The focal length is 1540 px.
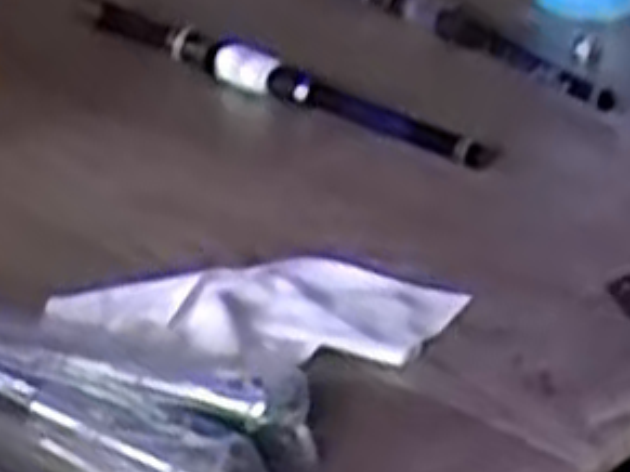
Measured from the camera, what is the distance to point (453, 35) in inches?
39.80

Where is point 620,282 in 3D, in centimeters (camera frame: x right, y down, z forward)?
(13.6, 2.1, 67.7)

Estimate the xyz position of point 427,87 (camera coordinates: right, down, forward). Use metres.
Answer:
(0.079, -0.104, 1.081)

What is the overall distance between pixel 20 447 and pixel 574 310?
24.1cm

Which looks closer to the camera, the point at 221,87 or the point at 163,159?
the point at 163,159

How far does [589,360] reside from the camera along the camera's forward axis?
0.613 meters

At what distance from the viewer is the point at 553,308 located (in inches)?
25.68

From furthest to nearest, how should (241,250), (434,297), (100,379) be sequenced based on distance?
(241,250) → (434,297) → (100,379)

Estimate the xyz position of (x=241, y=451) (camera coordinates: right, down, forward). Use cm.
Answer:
(-2.6, 7.5, 53.6)

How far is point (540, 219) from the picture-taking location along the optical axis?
71.6 centimetres

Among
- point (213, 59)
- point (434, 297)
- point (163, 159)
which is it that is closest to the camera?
point (434, 297)

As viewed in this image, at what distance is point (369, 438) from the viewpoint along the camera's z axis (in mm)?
584

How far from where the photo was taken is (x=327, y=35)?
118.0 centimetres

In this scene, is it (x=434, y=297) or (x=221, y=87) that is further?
(x=221, y=87)

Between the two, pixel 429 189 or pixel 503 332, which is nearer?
pixel 503 332

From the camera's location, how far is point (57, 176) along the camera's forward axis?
0.862 m

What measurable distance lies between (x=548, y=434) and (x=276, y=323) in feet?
0.490

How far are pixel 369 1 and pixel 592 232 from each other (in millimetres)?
449

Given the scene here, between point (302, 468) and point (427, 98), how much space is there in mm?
570

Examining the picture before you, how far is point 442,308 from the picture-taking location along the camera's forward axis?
664 millimetres

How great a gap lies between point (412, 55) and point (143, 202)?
318mm

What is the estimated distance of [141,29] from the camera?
109.9 centimetres

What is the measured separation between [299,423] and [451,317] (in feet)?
0.365
